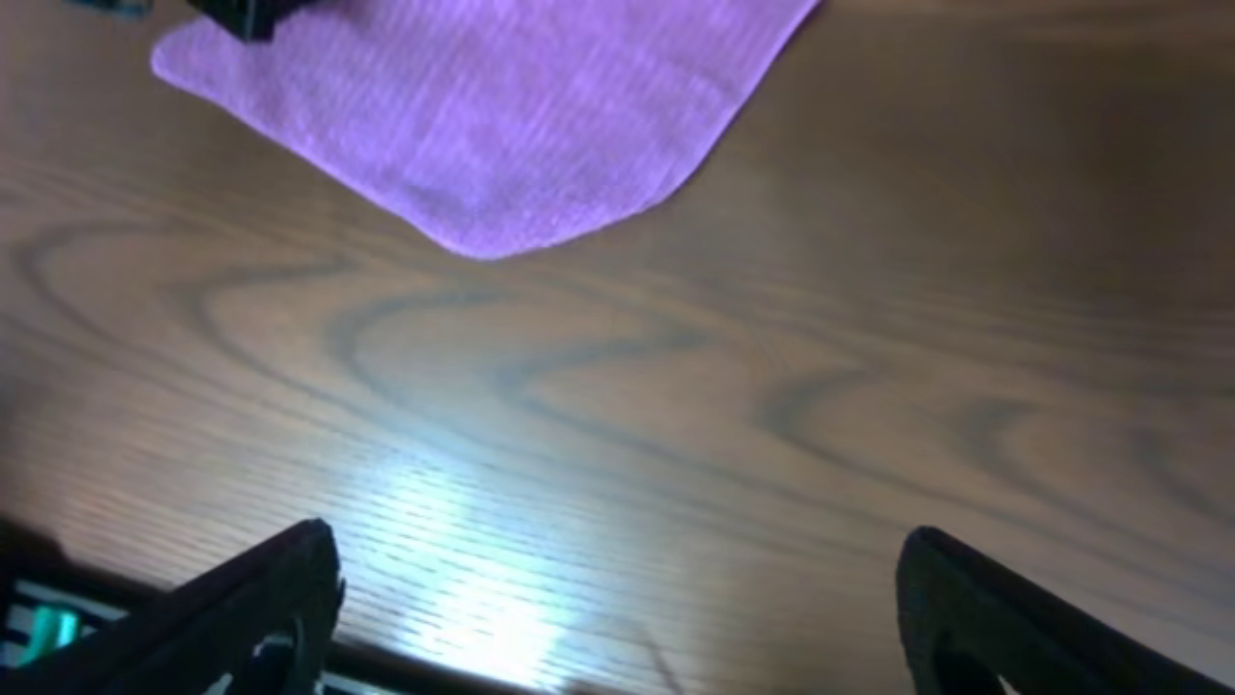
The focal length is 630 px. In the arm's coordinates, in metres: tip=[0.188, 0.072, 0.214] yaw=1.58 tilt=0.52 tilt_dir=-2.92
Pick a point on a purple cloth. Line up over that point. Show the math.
Purple cloth: at (516, 116)
Where the gripper would land: (666, 447)
Error right in the picture: about -0.079 m
Error up in the picture: about 0.173 m
Picture right, in the arm's axes = (cos(yaw), sin(yaw)) = (cos(1.58), sin(1.58)) = (-0.009, 1.000)
Picture up, in the arm's axes = (-sin(yaw), cos(yaw)) = (-1.000, -0.009)
Move = error right * picture right + error up * picture up = -0.079 * (-0.009, 1.000) + 0.173 * (-1.000, -0.009) = (-0.172, -0.081) m
New position = tip + move = (0.188, 0.072) + (-0.172, -0.081) = (0.016, -0.009) m
Distance to move = sqrt((-0.172)^2 + (-0.081)^2) = 0.190 m
Already lined up (within 0.02 m)? 0.190 >= 0.02, so no
